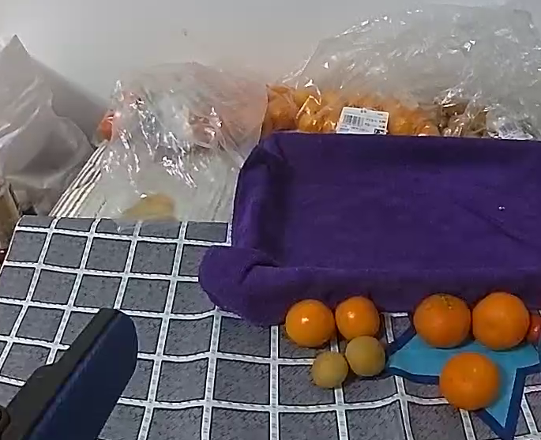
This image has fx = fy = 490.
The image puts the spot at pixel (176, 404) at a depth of 30 cm.
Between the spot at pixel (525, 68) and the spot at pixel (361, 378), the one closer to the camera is the spot at pixel (361, 378).
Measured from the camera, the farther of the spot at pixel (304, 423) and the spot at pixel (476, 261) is the spot at pixel (476, 261).
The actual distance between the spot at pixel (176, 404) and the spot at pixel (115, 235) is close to 18 cm.
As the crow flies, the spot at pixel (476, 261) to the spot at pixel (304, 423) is 20 cm.
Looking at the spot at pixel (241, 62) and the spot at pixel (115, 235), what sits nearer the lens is the spot at pixel (115, 235).
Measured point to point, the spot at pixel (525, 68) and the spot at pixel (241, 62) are 37 cm apart.
